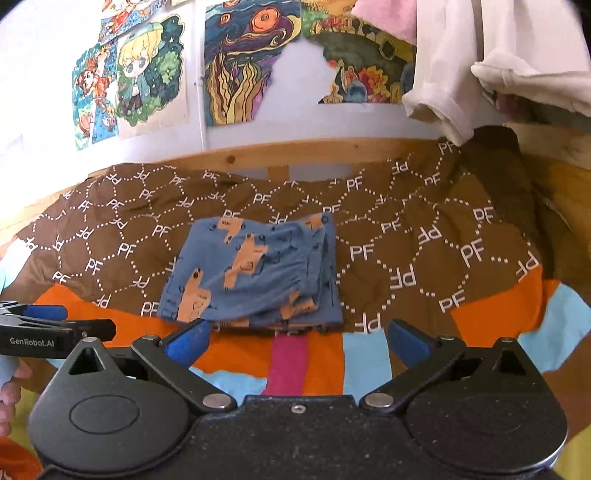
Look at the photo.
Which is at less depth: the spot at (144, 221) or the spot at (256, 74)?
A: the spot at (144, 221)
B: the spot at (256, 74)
A
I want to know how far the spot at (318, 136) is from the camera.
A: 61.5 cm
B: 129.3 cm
A
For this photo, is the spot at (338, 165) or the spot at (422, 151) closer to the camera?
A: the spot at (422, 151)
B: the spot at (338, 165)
A
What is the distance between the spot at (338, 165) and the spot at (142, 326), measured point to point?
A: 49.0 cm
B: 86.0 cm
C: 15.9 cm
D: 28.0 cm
A
